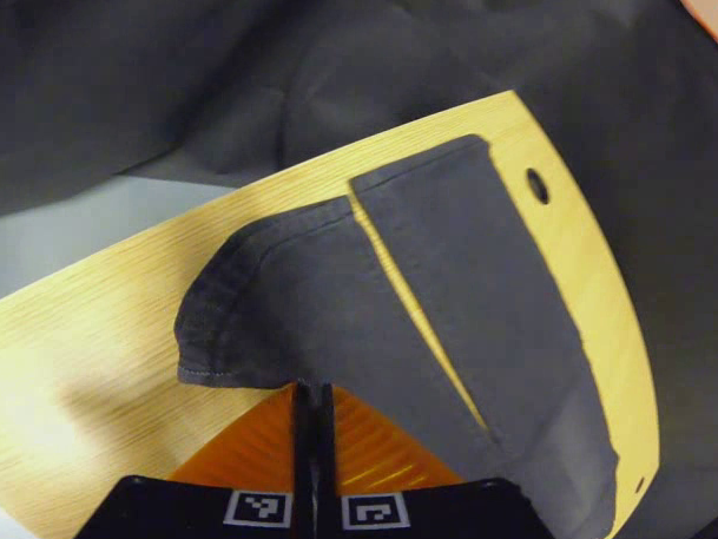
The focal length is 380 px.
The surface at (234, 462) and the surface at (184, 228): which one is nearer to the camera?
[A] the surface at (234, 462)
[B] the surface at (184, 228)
A
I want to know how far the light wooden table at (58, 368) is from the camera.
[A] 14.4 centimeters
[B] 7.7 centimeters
A
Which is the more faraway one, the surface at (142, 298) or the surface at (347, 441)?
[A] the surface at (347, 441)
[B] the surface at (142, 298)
B
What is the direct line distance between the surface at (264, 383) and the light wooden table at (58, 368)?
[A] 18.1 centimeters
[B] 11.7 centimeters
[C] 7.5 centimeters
B
